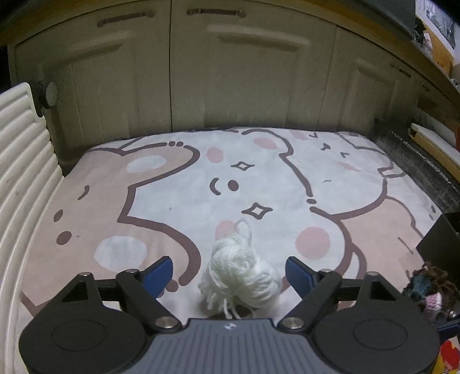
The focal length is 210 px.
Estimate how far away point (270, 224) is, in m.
0.243
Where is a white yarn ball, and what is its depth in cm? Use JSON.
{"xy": [237, 277], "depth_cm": 14.7}
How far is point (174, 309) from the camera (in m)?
0.165
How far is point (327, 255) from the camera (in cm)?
21.5
